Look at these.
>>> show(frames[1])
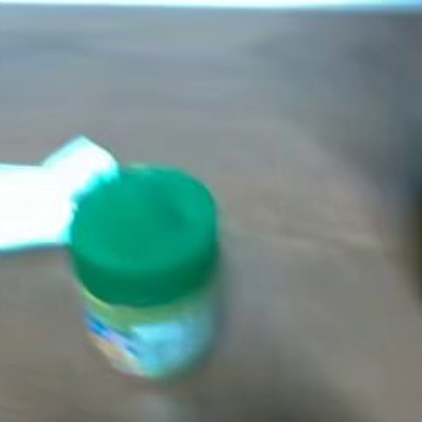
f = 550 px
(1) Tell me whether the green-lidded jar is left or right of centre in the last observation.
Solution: left
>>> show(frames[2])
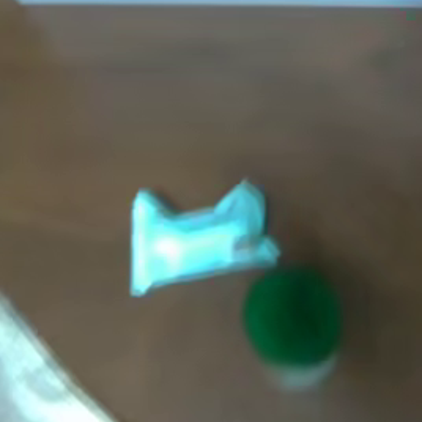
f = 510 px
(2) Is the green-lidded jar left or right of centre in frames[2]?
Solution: right
